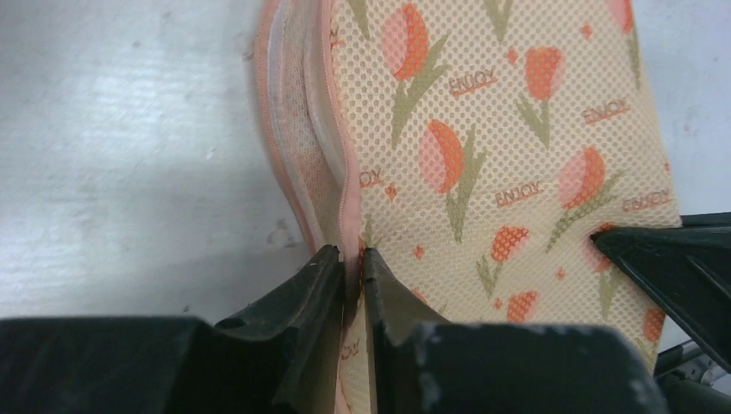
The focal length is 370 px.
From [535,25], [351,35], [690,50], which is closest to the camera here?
[351,35]

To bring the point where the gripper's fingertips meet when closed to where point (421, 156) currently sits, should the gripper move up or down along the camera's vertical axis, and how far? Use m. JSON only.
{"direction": "up", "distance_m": 0.040}

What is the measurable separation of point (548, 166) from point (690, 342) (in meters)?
0.38

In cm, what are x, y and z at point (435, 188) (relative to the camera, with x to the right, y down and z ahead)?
(3.1, -1.0, 16.1)

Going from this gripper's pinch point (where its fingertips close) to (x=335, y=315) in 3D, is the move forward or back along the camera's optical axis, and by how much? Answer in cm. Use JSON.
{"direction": "back", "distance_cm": 2.6}

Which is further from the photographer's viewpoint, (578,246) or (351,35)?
(578,246)

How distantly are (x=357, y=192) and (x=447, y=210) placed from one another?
0.147 feet

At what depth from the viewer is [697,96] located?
0.33m

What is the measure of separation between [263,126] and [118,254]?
2.93 inches

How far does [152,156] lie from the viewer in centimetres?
14.0

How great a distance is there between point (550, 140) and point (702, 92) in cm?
29.2

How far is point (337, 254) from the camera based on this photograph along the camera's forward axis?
0.14 m

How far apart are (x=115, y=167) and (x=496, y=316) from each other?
17.9 centimetres

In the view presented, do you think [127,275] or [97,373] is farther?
[127,275]

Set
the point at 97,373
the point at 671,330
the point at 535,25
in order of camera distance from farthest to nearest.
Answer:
the point at 671,330 → the point at 535,25 → the point at 97,373

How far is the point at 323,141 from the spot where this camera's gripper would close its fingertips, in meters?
0.05

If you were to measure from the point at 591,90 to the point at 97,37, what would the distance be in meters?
0.20

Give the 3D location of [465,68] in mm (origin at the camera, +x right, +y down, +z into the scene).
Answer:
(43, -60, 156)

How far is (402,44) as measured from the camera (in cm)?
14.6

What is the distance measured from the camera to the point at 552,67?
163 millimetres

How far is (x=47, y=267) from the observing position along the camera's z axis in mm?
129

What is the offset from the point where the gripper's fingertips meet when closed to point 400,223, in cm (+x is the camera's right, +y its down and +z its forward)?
(2.1, -1.2, 0.9)

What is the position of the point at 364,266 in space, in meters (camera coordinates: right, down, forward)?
(0.000, 0.018, 0.125)

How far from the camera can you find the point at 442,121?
0.16 metres

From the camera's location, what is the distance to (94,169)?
0.433ft

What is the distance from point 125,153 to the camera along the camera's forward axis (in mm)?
136

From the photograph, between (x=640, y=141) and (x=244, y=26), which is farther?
(x=640, y=141)
